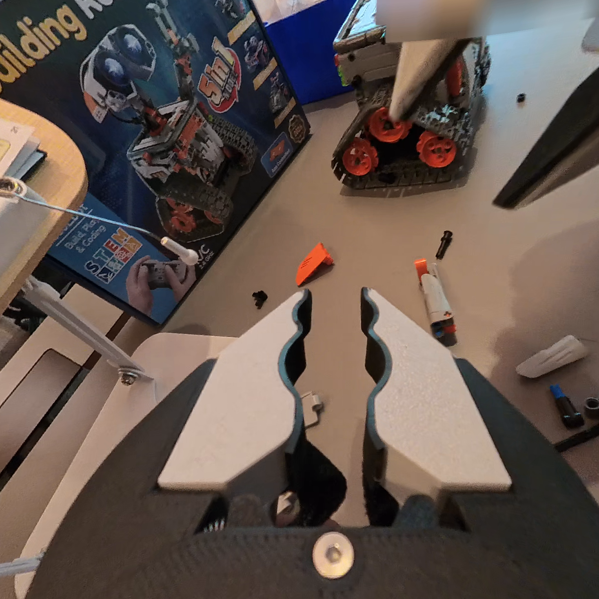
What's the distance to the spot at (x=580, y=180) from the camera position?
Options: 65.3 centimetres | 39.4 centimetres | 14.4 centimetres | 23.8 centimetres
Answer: 23.8 centimetres
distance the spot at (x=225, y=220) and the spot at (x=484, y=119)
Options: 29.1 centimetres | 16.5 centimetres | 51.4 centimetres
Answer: 29.1 centimetres
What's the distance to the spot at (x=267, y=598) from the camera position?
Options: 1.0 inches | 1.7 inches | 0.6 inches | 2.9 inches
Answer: 1.7 inches
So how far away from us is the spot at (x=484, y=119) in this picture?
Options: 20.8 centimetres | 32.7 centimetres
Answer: 32.7 centimetres
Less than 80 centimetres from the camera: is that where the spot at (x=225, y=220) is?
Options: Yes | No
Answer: Yes
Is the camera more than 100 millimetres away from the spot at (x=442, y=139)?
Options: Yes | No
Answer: Yes
